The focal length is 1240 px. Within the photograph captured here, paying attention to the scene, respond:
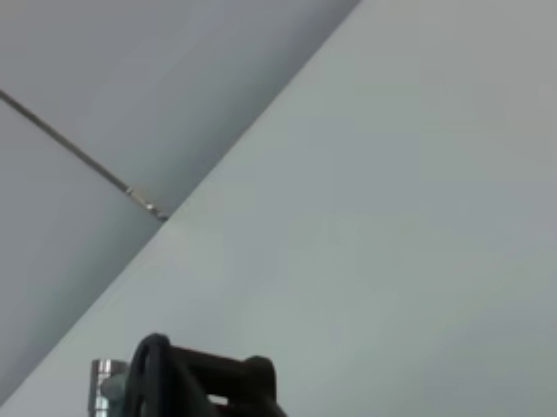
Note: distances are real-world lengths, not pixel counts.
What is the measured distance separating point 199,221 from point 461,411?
0.261 metres

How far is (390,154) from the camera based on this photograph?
64.5cm

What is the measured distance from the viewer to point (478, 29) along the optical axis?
0.655 metres

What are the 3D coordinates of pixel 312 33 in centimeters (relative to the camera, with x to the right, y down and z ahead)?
(2.1, -10.6, 76.9)

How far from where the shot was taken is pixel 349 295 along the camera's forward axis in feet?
1.983

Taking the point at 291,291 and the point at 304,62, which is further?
the point at 304,62

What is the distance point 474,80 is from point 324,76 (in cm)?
12.1

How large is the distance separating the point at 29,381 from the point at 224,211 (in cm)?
16.3

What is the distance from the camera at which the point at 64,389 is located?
724mm

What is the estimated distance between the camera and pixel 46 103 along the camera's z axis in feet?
2.351

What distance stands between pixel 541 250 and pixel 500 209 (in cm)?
3.9

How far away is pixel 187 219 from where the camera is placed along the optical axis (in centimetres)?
73.9

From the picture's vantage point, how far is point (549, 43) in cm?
60.8

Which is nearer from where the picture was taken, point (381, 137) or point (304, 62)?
point (381, 137)

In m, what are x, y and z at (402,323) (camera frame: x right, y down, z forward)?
(0.057, 0.053, 0.567)

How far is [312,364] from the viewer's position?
593 mm

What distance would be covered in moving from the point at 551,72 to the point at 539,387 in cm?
17.3

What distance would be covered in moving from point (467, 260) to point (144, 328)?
0.221 metres

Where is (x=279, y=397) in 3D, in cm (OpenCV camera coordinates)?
(0.0, 9.2, 59.6)

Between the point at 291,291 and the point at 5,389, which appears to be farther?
the point at 5,389

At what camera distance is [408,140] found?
0.641 metres
